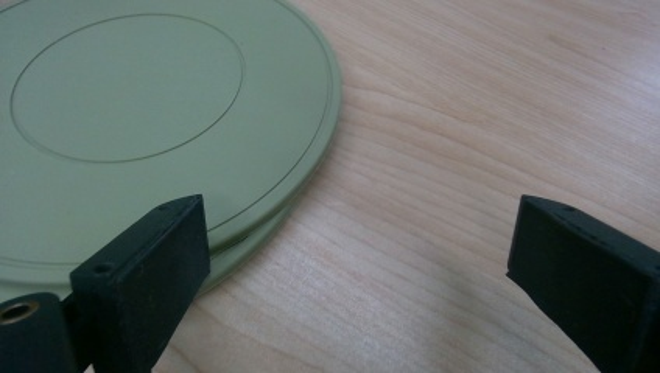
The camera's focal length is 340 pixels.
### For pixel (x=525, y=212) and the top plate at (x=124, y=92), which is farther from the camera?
My answer is the top plate at (x=124, y=92).

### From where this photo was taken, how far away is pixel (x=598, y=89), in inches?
Around 6.7 inches.

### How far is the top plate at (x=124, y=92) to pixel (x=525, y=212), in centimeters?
Roughly 13.1 centimeters.

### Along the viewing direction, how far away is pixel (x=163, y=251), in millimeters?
Depth: 67 millimeters.

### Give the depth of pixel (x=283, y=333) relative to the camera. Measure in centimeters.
I'd say 10.4 centimeters.

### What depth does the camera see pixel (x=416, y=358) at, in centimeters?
Roughly 10.3 centimeters from the viewpoint.

